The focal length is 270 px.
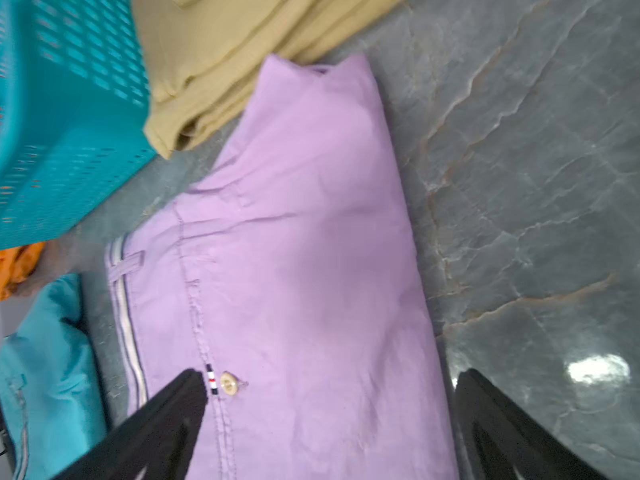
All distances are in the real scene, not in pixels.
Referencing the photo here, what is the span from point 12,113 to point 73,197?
13.8cm

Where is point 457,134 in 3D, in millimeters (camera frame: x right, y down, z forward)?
(69, -50, 134)

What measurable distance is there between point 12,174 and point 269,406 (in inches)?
8.79

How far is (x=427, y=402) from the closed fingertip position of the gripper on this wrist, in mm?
55

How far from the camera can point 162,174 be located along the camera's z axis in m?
0.25

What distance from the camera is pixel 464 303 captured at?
0.436 ft

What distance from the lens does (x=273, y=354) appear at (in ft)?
0.49

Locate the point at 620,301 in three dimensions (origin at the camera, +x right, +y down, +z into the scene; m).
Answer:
(0.121, 0.023, 0.106)

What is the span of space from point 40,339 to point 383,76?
1.475 feet

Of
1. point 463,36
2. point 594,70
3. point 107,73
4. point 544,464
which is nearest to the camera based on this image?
point 544,464

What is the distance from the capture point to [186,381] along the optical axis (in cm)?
9.1

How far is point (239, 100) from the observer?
0.623 ft

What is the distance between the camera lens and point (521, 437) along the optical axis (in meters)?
0.06

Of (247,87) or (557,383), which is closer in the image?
(557,383)

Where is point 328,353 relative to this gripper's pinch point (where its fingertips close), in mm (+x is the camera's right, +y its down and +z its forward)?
(2, 2, 38)

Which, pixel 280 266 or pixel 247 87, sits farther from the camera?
pixel 247 87

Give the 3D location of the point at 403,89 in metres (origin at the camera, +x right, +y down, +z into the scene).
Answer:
(0.046, -0.077, 0.146)

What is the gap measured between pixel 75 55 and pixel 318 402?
9.30 inches

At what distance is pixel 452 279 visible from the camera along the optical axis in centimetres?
13.5

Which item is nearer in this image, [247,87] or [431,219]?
[431,219]

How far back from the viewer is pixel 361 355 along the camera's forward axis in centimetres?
12.7

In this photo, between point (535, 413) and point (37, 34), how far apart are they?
0.31 metres

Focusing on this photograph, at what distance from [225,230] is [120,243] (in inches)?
5.05

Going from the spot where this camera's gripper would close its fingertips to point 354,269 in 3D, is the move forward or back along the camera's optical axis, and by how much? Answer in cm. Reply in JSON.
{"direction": "forward", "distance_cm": 3.5}

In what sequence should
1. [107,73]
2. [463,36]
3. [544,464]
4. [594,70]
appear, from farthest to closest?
[107,73] > [463,36] > [594,70] > [544,464]

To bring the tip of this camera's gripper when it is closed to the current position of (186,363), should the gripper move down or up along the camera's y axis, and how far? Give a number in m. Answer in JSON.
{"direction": "down", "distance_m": 0.030}

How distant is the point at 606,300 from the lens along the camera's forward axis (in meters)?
0.11
